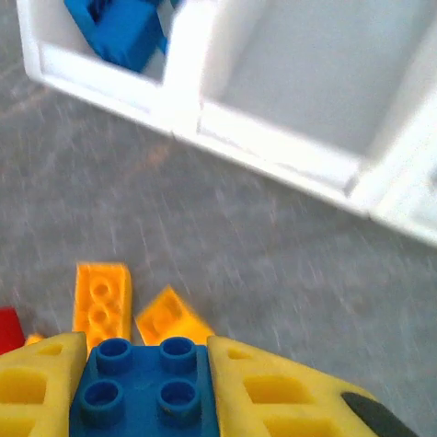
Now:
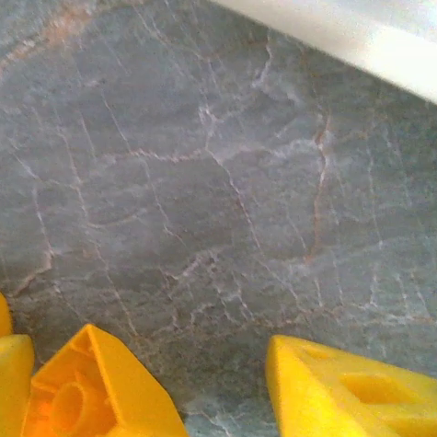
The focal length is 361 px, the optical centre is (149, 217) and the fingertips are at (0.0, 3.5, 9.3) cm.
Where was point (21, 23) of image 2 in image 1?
[135, 156]
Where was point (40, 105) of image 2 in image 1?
[143, 191]
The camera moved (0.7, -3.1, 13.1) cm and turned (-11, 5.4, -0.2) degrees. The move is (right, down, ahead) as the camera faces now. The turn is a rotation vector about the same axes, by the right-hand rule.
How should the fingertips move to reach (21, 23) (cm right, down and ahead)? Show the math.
Same point in image 1: (135, 156)
Lens distortion: small
Without the rotation = (135, 156) rotated by (11, -5.4, 0.2) degrees = (99, 80)
Disparity in x = 99 − 21 = 78 px
Pixels from centre = 99 − 149 = -50 px
Depth = (focal length × move right − pixels from centre × move ahead) ÷ disparity = (361 × 0.7 − (-50) × 13.1) ÷ 78 = (252.7 − (-655)) ÷ 78 = 907.7 ÷ 78 = 11.6 cm
Right of the camera = (x − centre x) × depth ÷ focal length = (21 − 149) × 11.6 ÷ 361 = -4.1 cm
Down from the camera = (y − centre y) × depth ÷ focal length = (23 − 217) × 11.6 ÷ 361 = -6.2 cm
Offset = (right, down, depth) − fingertips = (-4.1, -6.2, 11.6) − (0.0, 3.5, 9.3) = (-4.1, -9.7, 2.3) cm
Would the fingertips close on that exact spot? no
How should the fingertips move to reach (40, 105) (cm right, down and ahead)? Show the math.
Same point in image 1: (143, 191)
Lens distortion: small
Without the rotation = (143, 191) rotated by (11, -5.4, 0.2) degrees = (108, 119)
Disparity in x = 108 − 40 = 68 px
Pixels from centre = 108 − 149 = -41 px
Depth = (focal length × move right − pixels from centre × move ahead) ÷ disparity = (361 × 0.7 − (-41) × 13.1) ÷ 68 = (252.7 − (-537.1)) ÷ 68 = 789.8 ÷ 68 = 11.6 cm
Right of the camera = (x − centre x) × depth ÷ focal length = (40 − 149) × 11.6 ÷ 361 = -3.5 cm
Down from the camera = (y − centre y) × depth ÷ focal length = (105 − 217) × 11.6 ÷ 361 = -3.6 cm
Offset = (right, down, depth) − fingertips = (-3.5, -3.6, 11.6) − (0.0, 3.5, 9.3) = (-3.5, -7.1, 2.3) cm
Would the fingertips close on that exact spot? no
